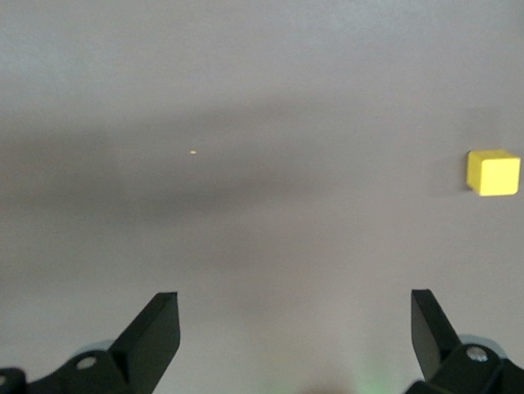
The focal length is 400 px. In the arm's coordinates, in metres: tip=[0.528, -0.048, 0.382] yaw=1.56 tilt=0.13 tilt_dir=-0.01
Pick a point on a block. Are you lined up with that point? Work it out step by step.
Block: pixel (493, 172)
Going straight down, the gripper lands at: (310, 128)
Offset right in the picture ≈ 0.239 m
Offset up in the picture ≈ -0.050 m
Picture right, in the arm's axes = (cos(yaw), sin(yaw)) = (cos(1.56), sin(1.56)) = (0.011, 1.000)
Picture up, in the arm's axes = (-sin(yaw), cos(yaw)) = (-1.000, 0.011)
Move = offset right × picture right + offset up × picture up = 0.239 × (0.011, 1.000) + (-0.050) × (-1.000, 0.011) = (0.053, 0.238) m
New position = tip + move = (0.528, -0.048) + (0.053, 0.238) = (0.581, 0.190) m
Distance to move = √(0.053² + 0.238²) = 0.244 m
Lined up (within 0.02 m)? 0.244 ≥ 0.02, so no
